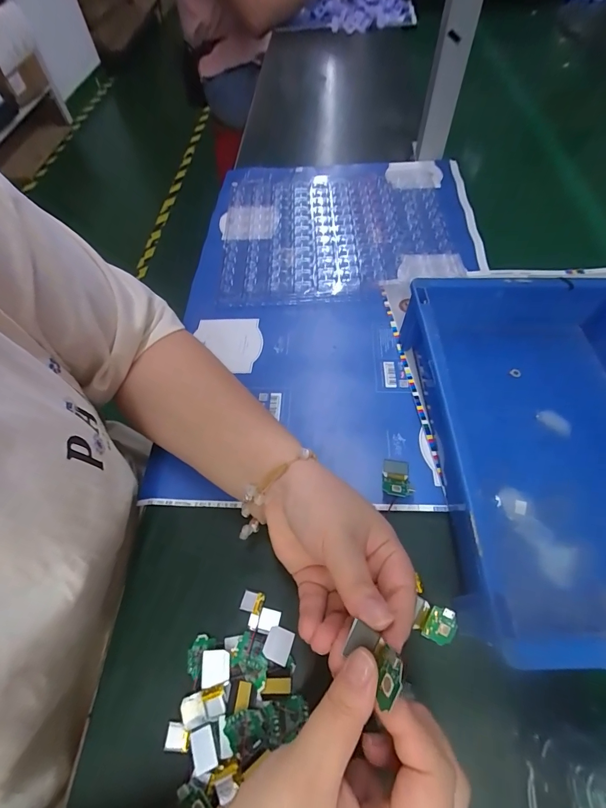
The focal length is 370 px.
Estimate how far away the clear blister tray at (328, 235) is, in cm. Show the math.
Opposite edges: (222, 238), (464, 229)
Real size ≈ 32.4 cm
Apparent size = √((464 - 222)² + (238 - 229)²) = 242 px
Depth = focal length × real size / apparent size = 370 × 32.4 / 242 = 49.5 cm
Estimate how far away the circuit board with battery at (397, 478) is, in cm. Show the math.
Opposite edges: (397, 460), (397, 498)
Real size ≈ 3.2 cm
Apparent size = 498 - 460 = 38 px
Depth = focal length × real size / apparent size = 370 × 3.2 / 38 = 31.2 cm
